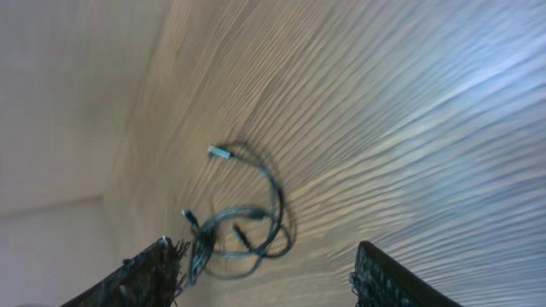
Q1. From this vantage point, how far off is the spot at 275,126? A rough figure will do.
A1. approximately 32 centimeters

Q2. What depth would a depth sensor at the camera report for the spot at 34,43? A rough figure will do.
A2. approximately 42 centimeters

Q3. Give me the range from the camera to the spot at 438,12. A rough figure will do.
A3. approximately 19 centimeters

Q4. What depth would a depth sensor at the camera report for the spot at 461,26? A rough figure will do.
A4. approximately 18 centimeters

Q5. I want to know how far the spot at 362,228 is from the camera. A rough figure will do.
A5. approximately 26 centimeters

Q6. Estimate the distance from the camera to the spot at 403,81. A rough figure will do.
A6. approximately 21 centimeters

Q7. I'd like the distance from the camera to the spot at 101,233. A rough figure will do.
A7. approximately 101 centimeters

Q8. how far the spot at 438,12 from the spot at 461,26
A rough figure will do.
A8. approximately 2 centimeters

